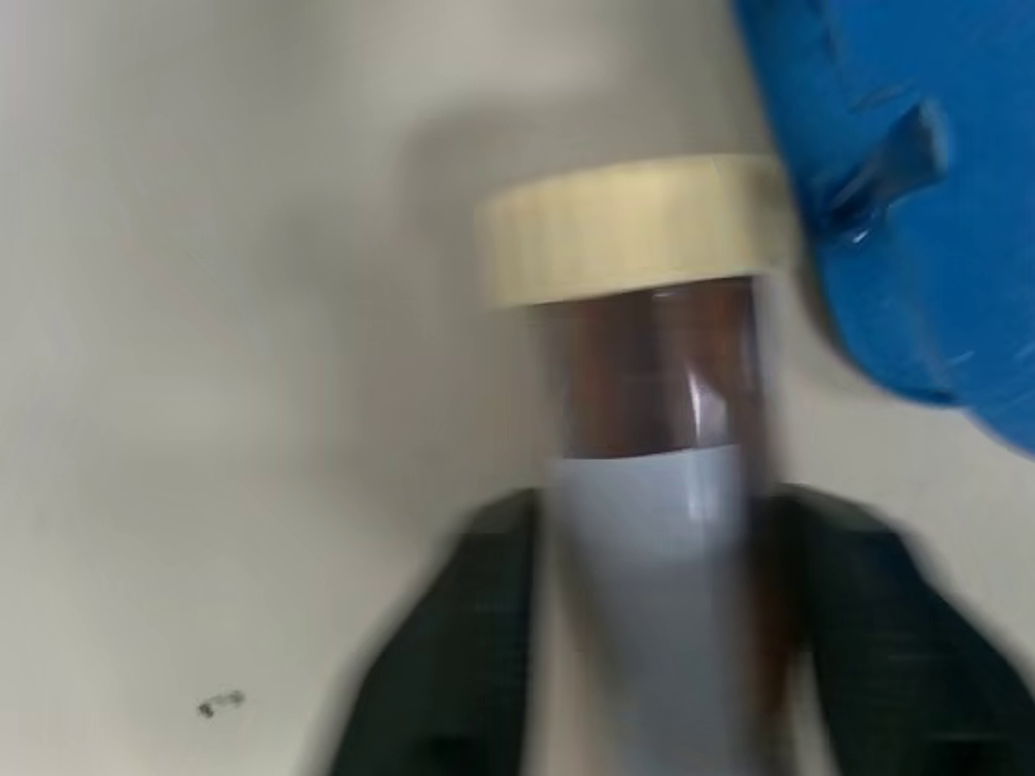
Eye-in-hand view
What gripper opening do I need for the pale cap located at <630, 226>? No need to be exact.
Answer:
Close to 13 millimeters.
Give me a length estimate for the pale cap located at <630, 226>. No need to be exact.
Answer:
close to 36 millimeters
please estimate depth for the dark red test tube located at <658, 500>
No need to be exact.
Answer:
About 84 millimeters from the camera.
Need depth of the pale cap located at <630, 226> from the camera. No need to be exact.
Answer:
I'd estimate 76 millimeters.
